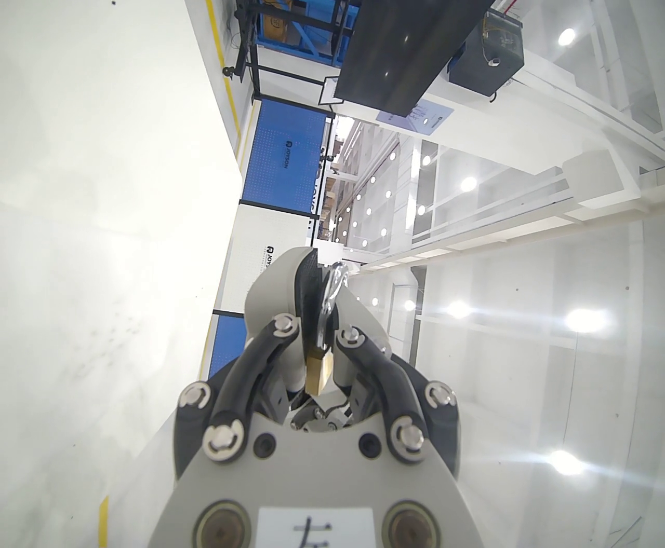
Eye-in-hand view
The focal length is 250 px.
Operator: What depth would a depth sensor at the camera report for point x=502, y=69? (in cm)
Robot: 231 cm
Operator: Depth estimate for point x=443, y=76, please. (in cm)
Robot: 278 cm
Operator: How far back from the lens is point x=444, y=370? (in cm)
Robot: 792 cm
Operator: Say the depth of point x=404, y=72. (in cm)
Robot: 202 cm
Operator: Give me the depth of point x=411, y=267. (in cm)
Robot: 957 cm
Operator: Depth to point x=484, y=142, please. (in cm)
Robot: 342 cm
Operator: distance camera point x=275, y=55
(in cm)
Robot: 257 cm
Operator: Kindly provide the distance between point x=443, y=76 and point x=275, y=55. (in cm)
Robot: 195 cm
